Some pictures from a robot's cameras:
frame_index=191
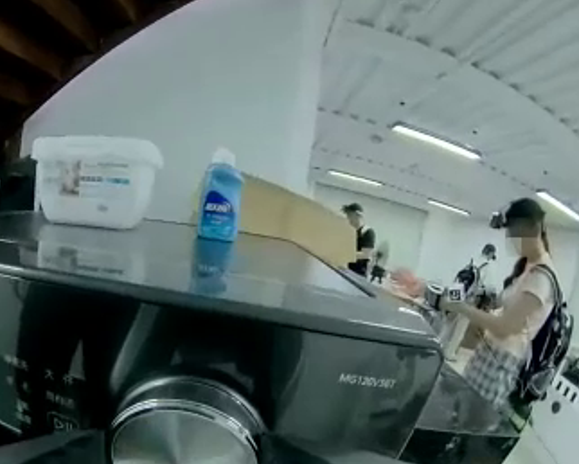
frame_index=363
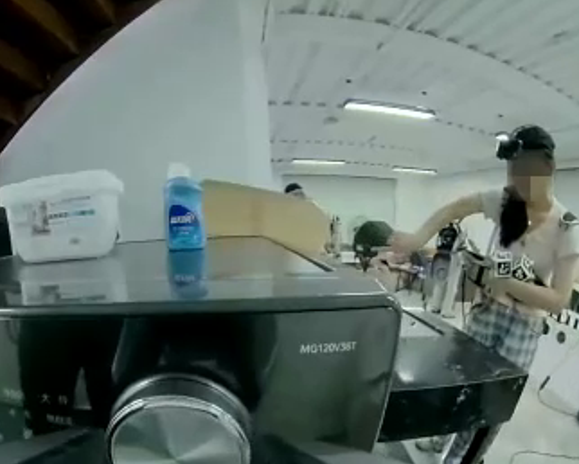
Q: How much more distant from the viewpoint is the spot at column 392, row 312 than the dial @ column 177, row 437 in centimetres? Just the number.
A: 4.7
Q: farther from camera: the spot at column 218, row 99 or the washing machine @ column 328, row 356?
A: spot at column 218, row 99
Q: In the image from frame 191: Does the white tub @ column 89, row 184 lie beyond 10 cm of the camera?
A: yes
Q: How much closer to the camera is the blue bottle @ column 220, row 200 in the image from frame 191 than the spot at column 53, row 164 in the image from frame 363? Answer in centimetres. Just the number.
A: 90.5
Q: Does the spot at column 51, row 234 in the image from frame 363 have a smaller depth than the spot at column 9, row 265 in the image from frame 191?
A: no
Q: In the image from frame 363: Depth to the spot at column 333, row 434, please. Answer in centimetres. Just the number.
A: 11.2
